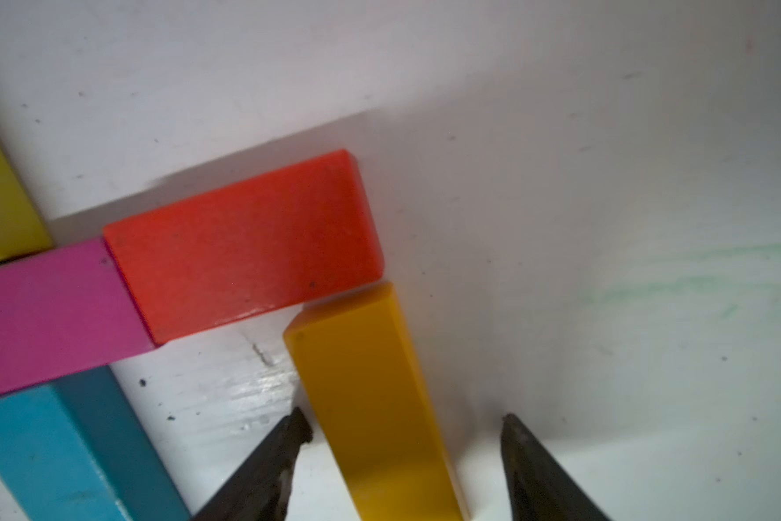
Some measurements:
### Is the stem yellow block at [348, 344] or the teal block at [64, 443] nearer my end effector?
The stem yellow block

